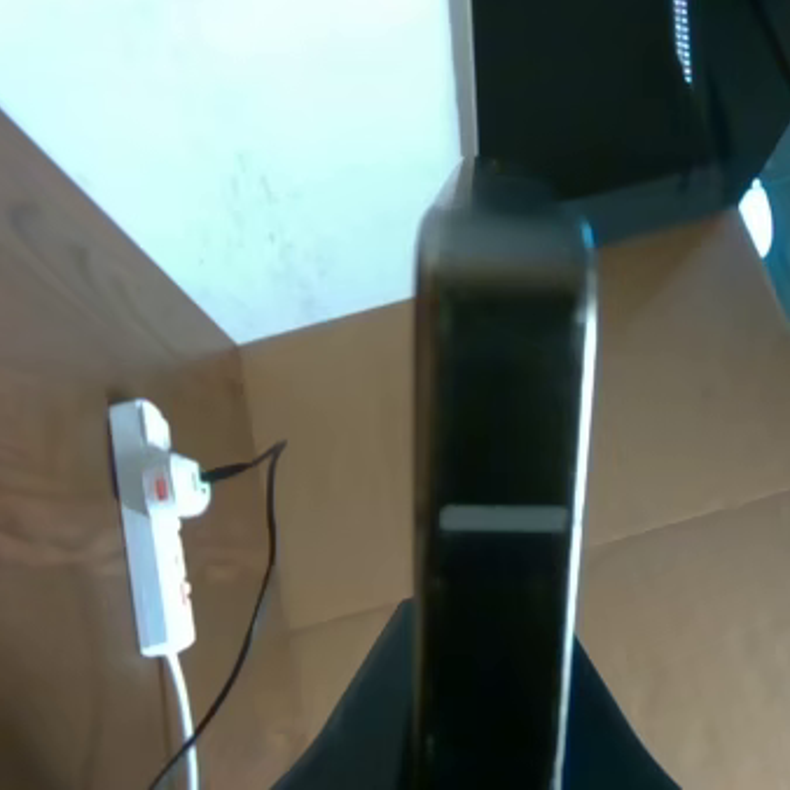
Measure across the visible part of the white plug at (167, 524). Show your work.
Actual span ≈ 20.2 cm
Edges: (150, 403), (186, 646)
Span in the image = sqrt((186 - 150)^2 + (646 - 403)^2) = 246 px
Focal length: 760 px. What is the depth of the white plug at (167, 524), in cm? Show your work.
Distance from the camera = focal length * actual span / span in the image = 760 * 20.2 / 246 = 62.4 cm
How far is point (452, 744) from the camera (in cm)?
6.3
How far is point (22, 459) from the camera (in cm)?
48.9
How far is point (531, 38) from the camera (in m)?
0.725
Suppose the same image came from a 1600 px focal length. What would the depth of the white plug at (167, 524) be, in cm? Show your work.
Distance from the camera = focal length * actual span / span in the image = 1600 * 20.2 / 246 = 131.4 cm
